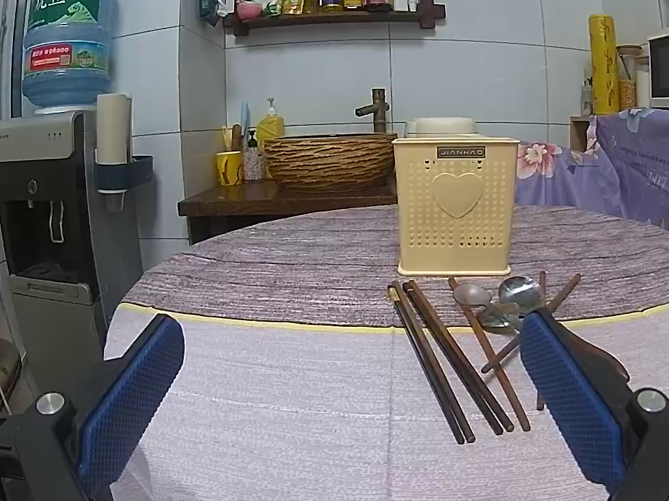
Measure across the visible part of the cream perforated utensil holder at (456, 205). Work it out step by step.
Real span ~ 13.0 cm
Edges: (398, 205), (512, 205)
Span in the image = 512 - 398 = 114 px
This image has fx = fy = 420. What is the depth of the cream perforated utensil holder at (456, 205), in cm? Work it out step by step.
Distance from the camera = focal length * real span / span in the image = 420 * 13.0 / 114 = 47.9 cm
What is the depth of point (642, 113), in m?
0.980
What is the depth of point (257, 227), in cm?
72.6
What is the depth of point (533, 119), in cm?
144.0
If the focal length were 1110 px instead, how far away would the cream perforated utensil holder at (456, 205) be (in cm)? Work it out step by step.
Distance from the camera = focal length * real span / span in the image = 1110 * 13.0 / 114 = 126.6 cm
